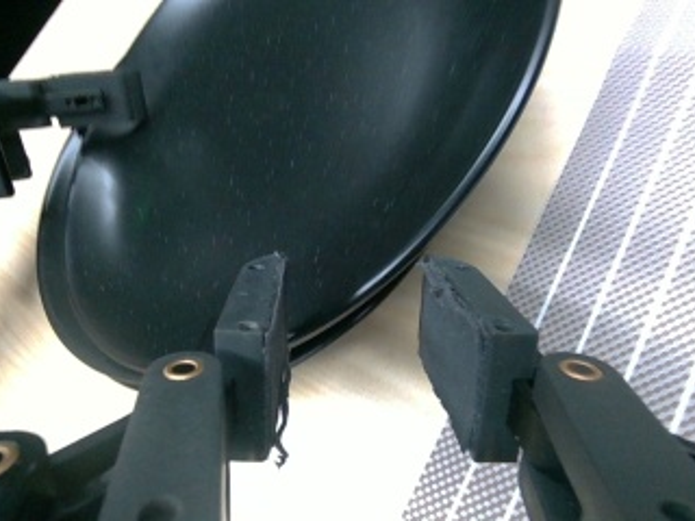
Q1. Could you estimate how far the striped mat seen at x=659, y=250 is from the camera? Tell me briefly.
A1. Roughly 5.5 inches from the viewpoint.

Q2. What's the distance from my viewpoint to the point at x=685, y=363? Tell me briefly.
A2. Maybe 5.0 inches.

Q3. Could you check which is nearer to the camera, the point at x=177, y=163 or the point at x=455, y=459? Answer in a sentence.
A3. It's the point at x=455, y=459.

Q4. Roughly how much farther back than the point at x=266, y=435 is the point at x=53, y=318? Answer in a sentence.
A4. That's about 4.7 inches.

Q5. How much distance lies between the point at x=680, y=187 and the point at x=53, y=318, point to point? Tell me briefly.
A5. approx 9.2 inches

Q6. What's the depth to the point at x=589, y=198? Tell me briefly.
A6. Close to 6.1 inches.

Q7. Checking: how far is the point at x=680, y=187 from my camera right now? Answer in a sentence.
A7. Its depth is about 5.7 inches.

